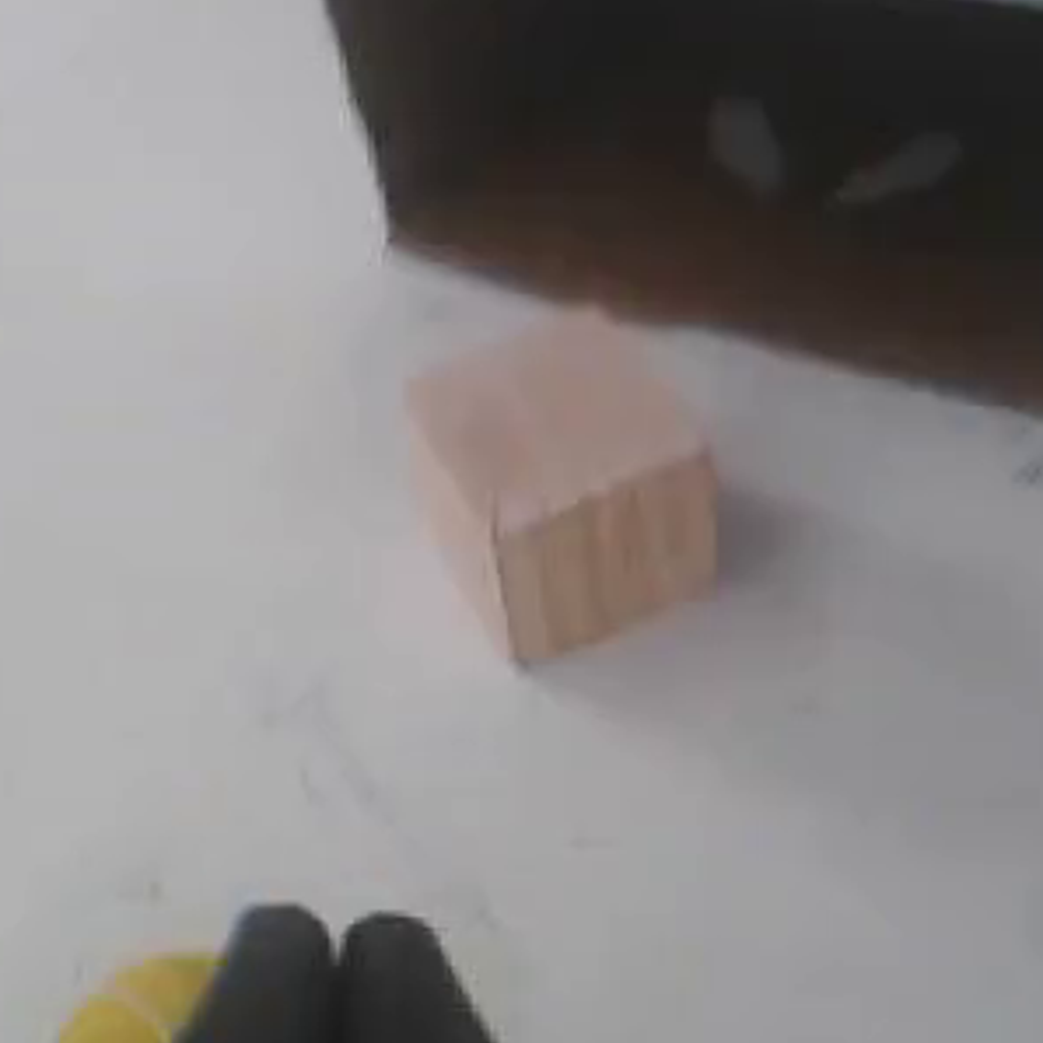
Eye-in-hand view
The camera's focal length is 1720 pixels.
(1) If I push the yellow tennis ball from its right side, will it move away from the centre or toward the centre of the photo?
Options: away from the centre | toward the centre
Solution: away from the centre
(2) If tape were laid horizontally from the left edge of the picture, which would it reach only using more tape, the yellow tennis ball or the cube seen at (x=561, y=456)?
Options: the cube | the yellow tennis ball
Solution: the cube
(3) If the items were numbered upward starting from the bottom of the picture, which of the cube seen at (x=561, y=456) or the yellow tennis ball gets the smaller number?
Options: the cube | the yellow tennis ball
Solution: the yellow tennis ball
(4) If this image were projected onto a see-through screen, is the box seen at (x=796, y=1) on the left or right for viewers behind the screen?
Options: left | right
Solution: left
